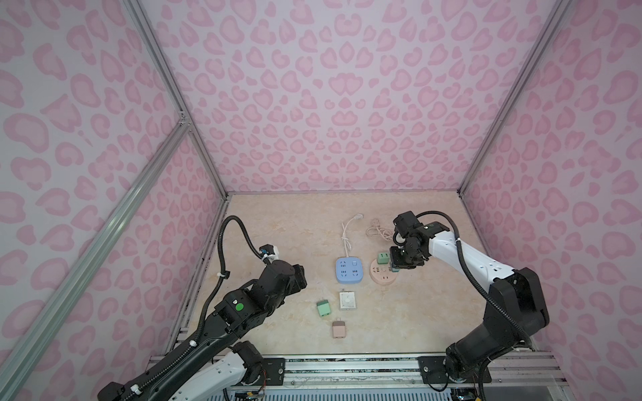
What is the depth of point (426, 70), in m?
0.857
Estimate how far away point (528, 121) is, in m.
0.861
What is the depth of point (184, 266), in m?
0.966
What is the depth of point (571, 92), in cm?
71.2
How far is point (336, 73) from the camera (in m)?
0.860
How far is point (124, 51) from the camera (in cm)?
69.0
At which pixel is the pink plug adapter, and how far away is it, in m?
(338, 328), 0.818 m
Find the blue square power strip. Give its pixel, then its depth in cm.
(349, 270), 93.3 cm
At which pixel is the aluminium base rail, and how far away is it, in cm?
(511, 368), 76.1 cm
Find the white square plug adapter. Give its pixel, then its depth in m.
(347, 298), 0.867 m
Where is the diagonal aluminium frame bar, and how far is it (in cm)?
(88, 263), 54.8 cm
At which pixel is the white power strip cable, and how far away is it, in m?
(359, 216), 1.112 m
